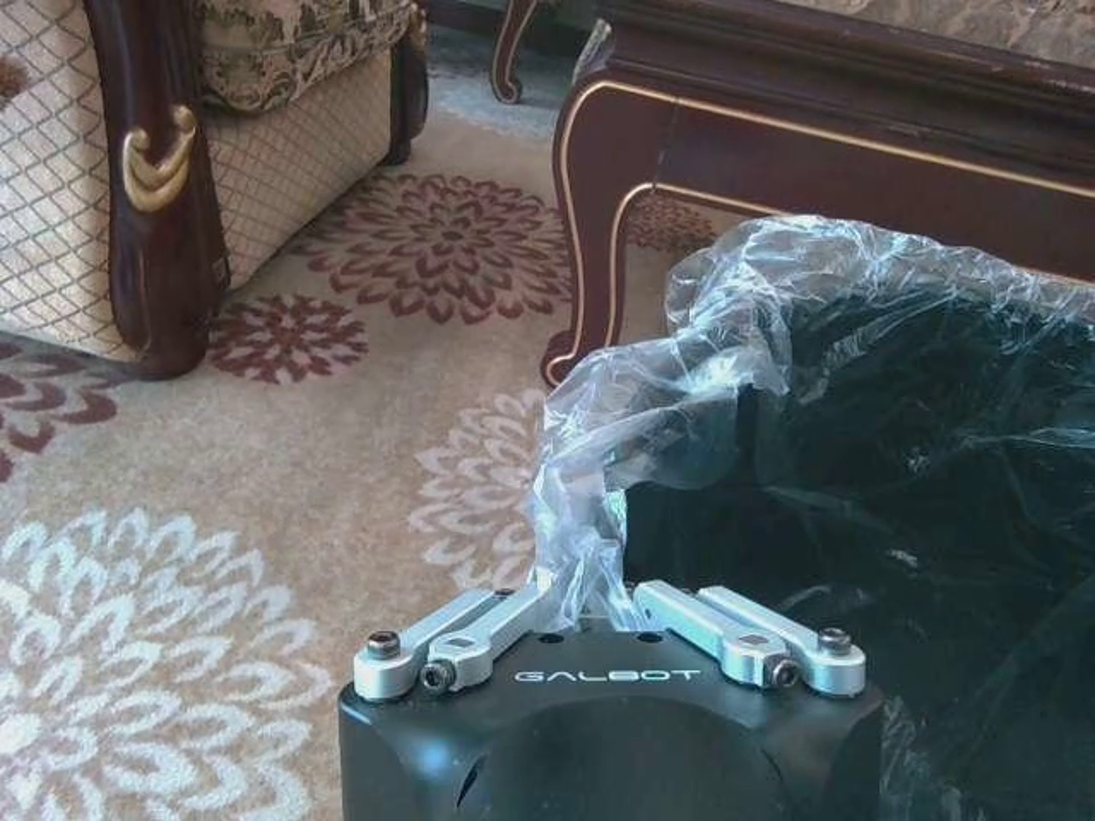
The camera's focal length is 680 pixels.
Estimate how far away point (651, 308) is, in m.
1.156
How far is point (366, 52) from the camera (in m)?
1.016
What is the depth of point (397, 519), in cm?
72.9
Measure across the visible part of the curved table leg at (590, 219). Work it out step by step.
True size ≈ 38.5 cm
Edges: (549, 383), (623, 89)
Size in the image = sqrt((623 - 549)^2 + (383 - 89)^2) = 303 px
